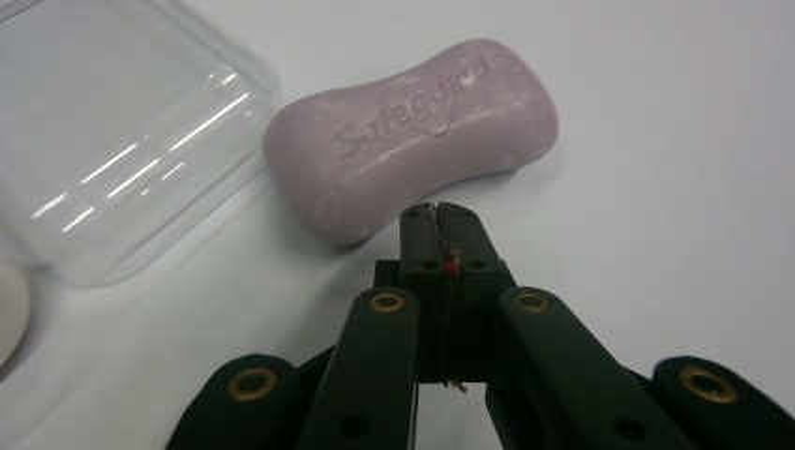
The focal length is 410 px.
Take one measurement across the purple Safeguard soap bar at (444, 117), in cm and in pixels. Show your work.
Physical size ≈ 8.9 cm
Edges: (282, 193), (535, 75)
Size in pixels = sqrt((535 - 282)^2 + (193 - 75)^2) = 279 px
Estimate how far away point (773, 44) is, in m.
0.18
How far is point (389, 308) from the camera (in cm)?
7.1
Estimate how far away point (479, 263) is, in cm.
8.2
